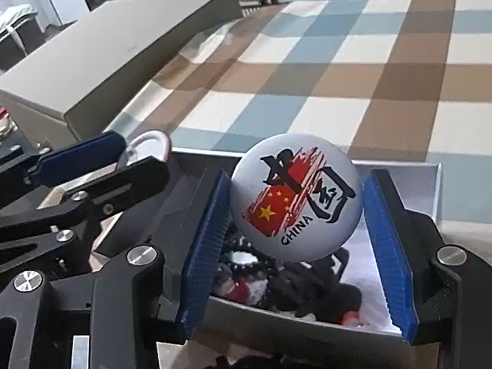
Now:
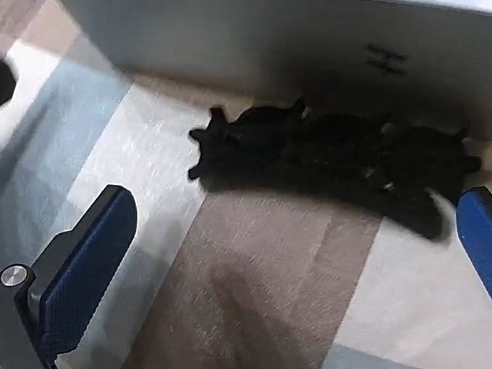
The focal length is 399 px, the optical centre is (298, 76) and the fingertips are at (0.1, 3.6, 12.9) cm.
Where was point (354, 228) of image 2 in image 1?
out of view
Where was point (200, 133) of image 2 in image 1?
out of view
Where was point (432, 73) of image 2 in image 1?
[357, 351]
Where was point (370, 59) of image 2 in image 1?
[318, 344]
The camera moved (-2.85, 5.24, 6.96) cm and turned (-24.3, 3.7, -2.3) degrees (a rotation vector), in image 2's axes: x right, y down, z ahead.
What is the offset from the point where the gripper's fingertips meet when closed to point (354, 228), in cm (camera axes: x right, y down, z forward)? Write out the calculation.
In image 1: out of view, so can't triangulate
Depth ≈ 12.6 cm
Right of the camera ≈ 1.9 cm
Down from the camera ≈ 5.1 cm
Offset = (right, down, depth) - fingertips = (1.9, 5.1, 12.6) - (0.1, 3.6, 12.9) = (1.8, 1.5, -0.3) cm
Between the fingers? maybe
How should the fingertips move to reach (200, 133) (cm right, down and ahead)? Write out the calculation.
In image 1: out of view, so can't triangulate
Depth ≈ 14.0 cm
Right of the camera ≈ -3.6 cm
Down from the camera ≈ 2.1 cm
Offset = (right, down, depth) - fingertips = (-3.6, 2.1, 14.0) - (0.1, 3.6, 12.9) = (-3.7, -1.5, 1.1) cm
Between the fingers? maybe
